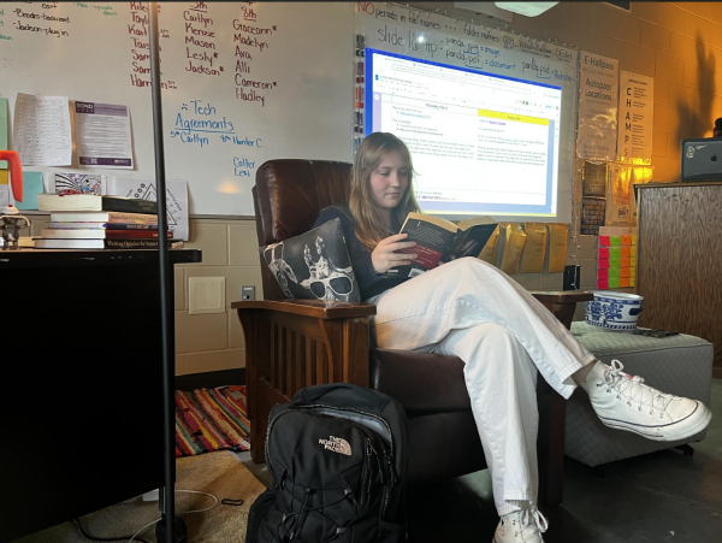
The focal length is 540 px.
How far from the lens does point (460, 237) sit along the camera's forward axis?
4.66 feet

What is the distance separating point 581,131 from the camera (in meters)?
3.34

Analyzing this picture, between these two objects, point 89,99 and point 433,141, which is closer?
point 89,99

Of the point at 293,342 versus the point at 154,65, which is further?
the point at 293,342

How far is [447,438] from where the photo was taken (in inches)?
48.0

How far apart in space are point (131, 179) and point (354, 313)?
1.31 meters

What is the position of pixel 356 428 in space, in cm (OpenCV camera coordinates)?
(-1, 29, 100)

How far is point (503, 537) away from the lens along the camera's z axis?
1.07 metres

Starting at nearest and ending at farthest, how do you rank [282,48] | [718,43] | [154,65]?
[154,65], [282,48], [718,43]

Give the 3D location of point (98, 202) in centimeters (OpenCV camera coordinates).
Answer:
(-51, -13, 104)

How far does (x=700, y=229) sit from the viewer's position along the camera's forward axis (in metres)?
2.90

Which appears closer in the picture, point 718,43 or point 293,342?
point 293,342

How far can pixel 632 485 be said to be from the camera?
147 centimetres

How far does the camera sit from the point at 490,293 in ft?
4.00

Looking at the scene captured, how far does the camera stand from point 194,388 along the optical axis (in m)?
2.22

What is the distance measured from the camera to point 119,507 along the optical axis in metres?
1.30

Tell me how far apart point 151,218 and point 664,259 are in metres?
2.85

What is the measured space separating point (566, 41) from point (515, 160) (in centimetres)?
83

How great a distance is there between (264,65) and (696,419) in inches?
77.7

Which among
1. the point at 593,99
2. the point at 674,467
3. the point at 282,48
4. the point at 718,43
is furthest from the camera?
the point at 718,43

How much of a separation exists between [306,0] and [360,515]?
3.04ft

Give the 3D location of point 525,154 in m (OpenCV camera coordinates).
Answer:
(0.95, -0.67, 3.13)

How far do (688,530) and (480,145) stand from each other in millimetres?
2150
